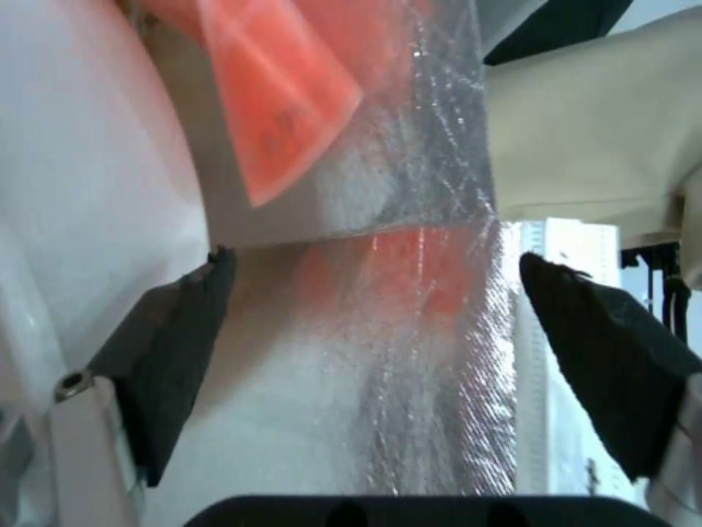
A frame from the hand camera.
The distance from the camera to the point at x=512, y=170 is 28 in.
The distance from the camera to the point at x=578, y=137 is 26 in.
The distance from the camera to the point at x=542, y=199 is 27 in.
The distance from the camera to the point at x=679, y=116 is 23 in.
